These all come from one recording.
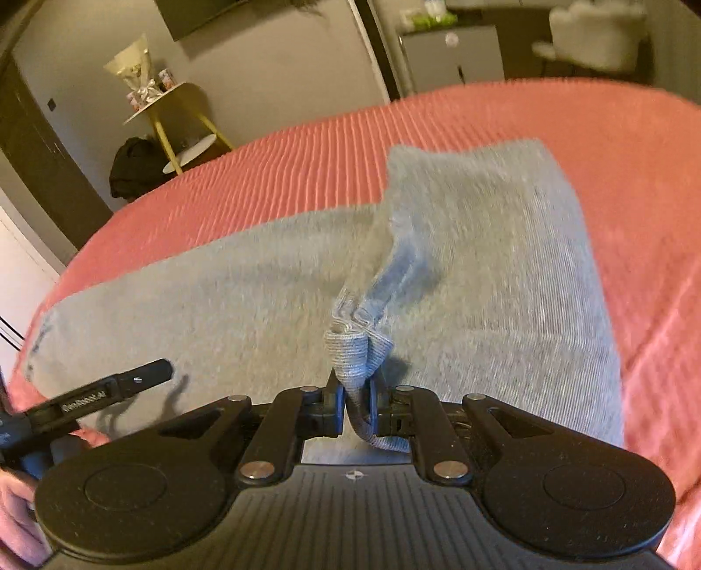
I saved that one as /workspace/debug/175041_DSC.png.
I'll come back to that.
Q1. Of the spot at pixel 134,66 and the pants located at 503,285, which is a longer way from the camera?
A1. It's the spot at pixel 134,66.

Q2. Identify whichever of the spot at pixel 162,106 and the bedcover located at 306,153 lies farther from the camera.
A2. Probably the spot at pixel 162,106.

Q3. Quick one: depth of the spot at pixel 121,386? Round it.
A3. About 0.19 metres.

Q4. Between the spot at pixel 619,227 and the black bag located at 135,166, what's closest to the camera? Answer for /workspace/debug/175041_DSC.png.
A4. Should be the spot at pixel 619,227.

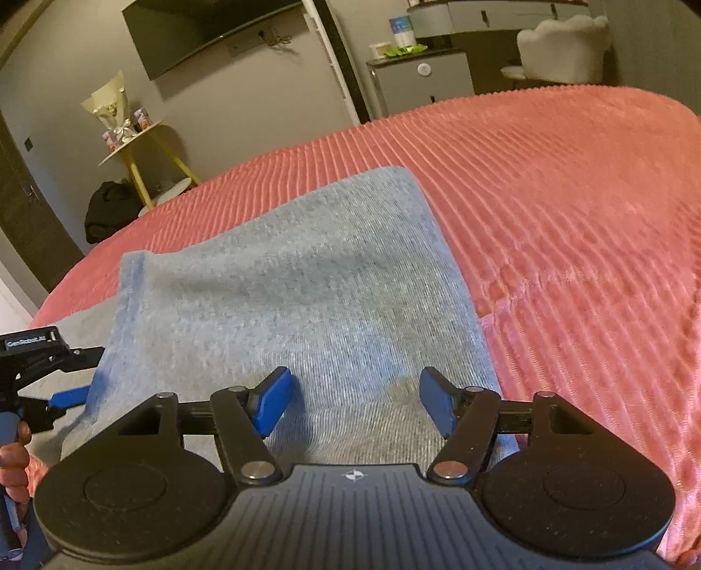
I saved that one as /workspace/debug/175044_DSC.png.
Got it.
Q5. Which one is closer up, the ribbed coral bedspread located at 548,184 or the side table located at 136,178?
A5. The ribbed coral bedspread is nearer the lens.

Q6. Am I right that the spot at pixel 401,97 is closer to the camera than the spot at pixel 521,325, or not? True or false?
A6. False.

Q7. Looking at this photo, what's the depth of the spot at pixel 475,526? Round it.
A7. 0.04 metres from the camera.

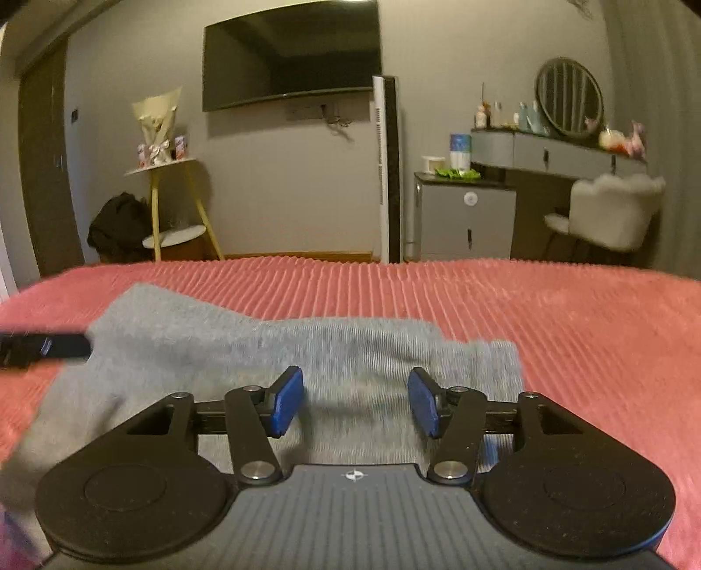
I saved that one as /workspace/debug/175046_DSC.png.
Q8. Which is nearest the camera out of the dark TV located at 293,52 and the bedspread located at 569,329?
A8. The bedspread is closer.

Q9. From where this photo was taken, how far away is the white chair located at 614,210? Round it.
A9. Its depth is about 0.93 metres.

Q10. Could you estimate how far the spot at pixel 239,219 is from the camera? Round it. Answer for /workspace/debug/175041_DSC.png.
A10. Somewhere near 0.39 metres.

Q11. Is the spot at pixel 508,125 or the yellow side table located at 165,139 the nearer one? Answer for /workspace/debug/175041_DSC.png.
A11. The spot at pixel 508,125 sits closer.

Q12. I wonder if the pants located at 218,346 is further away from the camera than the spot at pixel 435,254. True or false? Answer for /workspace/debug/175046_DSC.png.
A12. False.

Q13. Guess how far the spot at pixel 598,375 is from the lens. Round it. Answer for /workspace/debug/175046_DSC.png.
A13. I'd estimate 0.25 metres.

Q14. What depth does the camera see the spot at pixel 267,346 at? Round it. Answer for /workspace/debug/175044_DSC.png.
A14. Looks like 0.17 metres.

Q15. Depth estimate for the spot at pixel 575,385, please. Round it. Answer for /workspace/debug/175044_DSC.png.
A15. 0.13 metres, roughly.

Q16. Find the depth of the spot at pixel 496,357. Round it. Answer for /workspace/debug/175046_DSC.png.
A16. Looks like 0.18 metres.

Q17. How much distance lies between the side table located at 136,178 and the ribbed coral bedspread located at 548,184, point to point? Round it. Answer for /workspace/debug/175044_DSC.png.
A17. That's roughly 1.82 metres.

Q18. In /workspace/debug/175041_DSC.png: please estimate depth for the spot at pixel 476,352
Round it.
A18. That's 0.17 metres.

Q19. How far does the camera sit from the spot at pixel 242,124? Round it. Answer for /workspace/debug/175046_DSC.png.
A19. Maybe 1.59 metres.

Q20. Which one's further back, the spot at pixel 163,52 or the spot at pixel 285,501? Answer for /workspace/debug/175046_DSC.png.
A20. Probably the spot at pixel 163,52.

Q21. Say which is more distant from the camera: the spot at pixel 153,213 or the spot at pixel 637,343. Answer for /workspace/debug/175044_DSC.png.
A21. the spot at pixel 153,213

